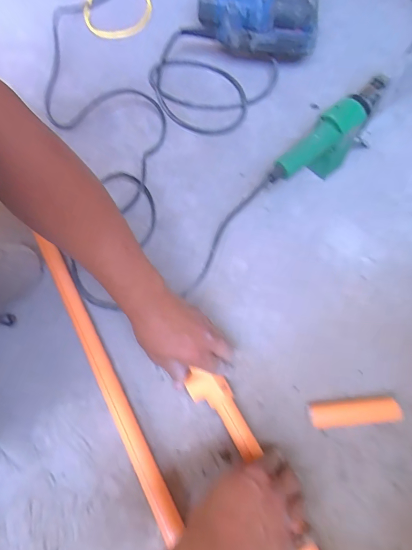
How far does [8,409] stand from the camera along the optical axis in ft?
1.53

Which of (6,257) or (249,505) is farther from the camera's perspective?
(6,257)

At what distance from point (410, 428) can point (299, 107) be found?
58.6 cm

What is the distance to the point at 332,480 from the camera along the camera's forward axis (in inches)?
16.57

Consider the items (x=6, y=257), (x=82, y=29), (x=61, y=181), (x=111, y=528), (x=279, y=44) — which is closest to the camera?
(x=61, y=181)

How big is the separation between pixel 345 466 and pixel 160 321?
29.3 cm

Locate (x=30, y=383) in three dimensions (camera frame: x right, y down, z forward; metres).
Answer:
(-0.245, 0.150, 0.477)

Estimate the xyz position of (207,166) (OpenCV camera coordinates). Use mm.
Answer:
(2, -197, 623)

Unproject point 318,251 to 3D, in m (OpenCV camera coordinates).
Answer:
(0.179, -0.038, 0.547)

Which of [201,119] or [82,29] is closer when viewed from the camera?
[201,119]

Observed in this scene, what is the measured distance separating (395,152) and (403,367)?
38.4 cm

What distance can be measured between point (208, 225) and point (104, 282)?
0.778 ft

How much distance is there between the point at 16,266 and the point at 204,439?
1.205ft

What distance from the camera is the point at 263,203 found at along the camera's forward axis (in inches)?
22.99

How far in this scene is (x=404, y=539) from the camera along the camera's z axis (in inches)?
15.73

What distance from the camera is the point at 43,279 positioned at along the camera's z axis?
524 mm

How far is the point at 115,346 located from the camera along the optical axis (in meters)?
0.49

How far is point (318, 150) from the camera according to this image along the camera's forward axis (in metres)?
0.52

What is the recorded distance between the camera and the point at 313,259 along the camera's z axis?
1.779ft

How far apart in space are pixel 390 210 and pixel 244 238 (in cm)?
25.4

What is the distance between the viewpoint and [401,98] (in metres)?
0.64

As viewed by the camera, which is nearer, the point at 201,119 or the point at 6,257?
the point at 6,257

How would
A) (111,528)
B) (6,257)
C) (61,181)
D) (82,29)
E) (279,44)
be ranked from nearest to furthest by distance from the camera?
(61,181)
(111,528)
(6,257)
(279,44)
(82,29)
